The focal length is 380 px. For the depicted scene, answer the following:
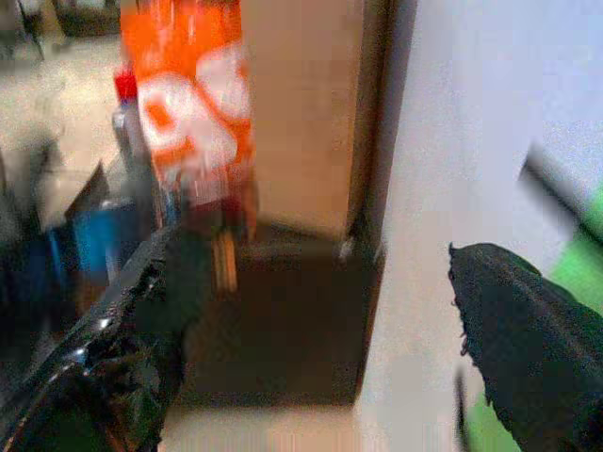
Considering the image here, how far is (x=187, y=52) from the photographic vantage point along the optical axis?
2.036 ft

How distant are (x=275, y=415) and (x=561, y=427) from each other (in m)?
0.918

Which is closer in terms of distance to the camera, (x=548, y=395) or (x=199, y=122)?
(x=548, y=395)

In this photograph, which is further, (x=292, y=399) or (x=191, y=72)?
(x=292, y=399)

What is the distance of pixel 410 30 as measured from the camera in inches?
18.66

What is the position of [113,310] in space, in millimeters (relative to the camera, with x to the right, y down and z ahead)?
(-32, 15, 65)

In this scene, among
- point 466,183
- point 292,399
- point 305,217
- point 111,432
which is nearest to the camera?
point 111,432

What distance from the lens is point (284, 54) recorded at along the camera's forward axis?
19.63 inches

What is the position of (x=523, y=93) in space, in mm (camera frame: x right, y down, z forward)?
(149, -85, 249)

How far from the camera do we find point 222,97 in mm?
646

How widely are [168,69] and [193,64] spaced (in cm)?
4.7

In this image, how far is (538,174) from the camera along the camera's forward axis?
0.233 metres

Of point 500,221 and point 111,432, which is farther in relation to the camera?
point 500,221

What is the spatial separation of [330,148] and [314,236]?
0.493 feet

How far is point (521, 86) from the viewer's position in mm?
251

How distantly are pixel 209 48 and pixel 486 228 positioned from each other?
52.1 cm

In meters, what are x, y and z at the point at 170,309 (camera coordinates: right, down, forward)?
(-0.027, 0.018, 0.077)

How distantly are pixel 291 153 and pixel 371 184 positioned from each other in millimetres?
165

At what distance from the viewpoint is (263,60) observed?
0.515 m

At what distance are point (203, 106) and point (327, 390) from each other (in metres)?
0.631

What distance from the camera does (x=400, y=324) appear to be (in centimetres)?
52.4

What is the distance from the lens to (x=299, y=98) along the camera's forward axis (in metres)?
0.519

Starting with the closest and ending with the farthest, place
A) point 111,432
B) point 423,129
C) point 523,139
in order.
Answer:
point 111,432
point 523,139
point 423,129
